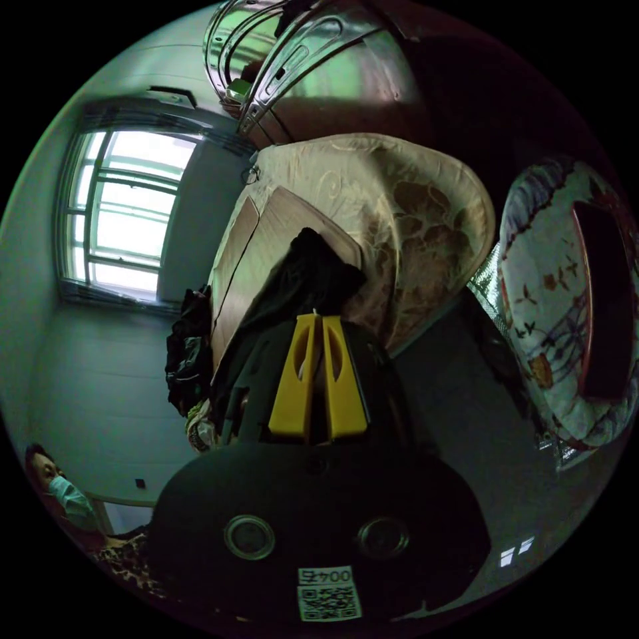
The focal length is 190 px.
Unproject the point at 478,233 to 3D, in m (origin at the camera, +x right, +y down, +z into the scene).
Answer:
(0.230, -0.136, 0.198)

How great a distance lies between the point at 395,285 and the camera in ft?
0.99

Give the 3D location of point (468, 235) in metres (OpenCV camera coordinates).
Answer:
(0.223, -0.138, 0.214)

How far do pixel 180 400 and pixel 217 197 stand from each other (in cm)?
208.8

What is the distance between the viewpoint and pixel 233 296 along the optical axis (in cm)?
94.3

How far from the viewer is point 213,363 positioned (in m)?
1.18

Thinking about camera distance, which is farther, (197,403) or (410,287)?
(197,403)

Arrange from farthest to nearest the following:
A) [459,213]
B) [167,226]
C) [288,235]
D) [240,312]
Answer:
[167,226], [240,312], [288,235], [459,213]

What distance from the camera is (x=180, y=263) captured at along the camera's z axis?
79.97 inches

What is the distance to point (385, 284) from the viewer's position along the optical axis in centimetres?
31.8

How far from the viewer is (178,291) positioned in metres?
2.31

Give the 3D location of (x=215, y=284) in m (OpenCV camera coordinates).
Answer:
(-0.900, -0.354, 1.413)

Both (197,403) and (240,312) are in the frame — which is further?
(197,403)

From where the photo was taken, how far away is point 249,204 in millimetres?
1078

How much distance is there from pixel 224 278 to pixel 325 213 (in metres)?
1.03

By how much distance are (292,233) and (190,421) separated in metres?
1.49

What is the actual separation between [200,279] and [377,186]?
108.66 inches

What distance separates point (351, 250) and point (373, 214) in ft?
0.27

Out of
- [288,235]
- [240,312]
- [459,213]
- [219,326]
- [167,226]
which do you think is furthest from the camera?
[167,226]

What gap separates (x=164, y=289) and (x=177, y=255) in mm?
686

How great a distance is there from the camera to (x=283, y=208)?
2.122 ft

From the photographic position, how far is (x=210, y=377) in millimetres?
1207

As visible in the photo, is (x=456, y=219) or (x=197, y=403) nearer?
(x=456, y=219)
